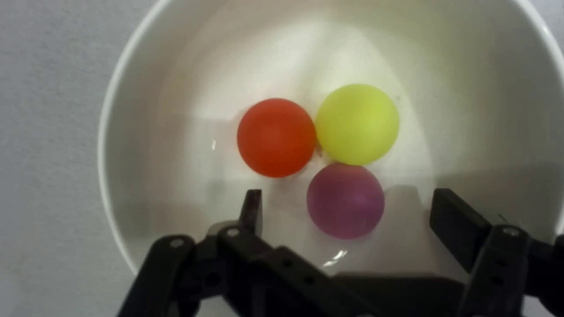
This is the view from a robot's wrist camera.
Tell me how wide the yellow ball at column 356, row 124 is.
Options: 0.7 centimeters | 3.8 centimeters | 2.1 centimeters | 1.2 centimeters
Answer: 3.8 centimeters
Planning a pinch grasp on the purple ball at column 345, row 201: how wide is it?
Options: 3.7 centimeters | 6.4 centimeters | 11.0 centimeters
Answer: 3.7 centimeters
